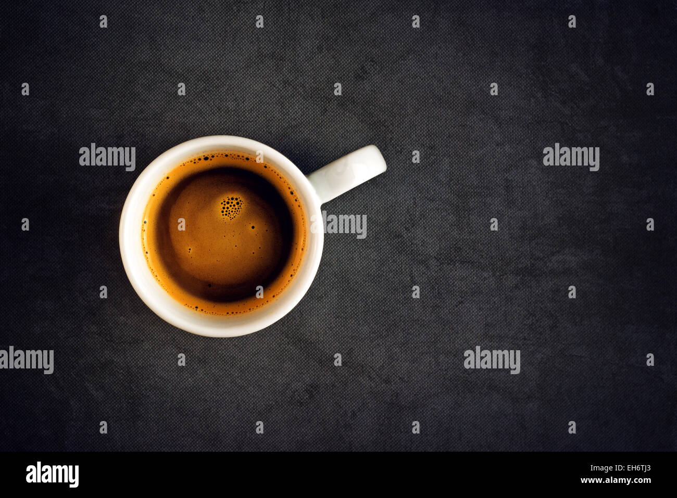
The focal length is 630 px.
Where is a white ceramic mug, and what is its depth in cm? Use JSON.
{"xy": [300, 184], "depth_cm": 23.1}
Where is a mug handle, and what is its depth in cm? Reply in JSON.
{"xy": [347, 173], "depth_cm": 23.8}
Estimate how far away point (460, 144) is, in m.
0.281
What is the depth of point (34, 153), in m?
0.275
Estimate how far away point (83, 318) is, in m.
0.276
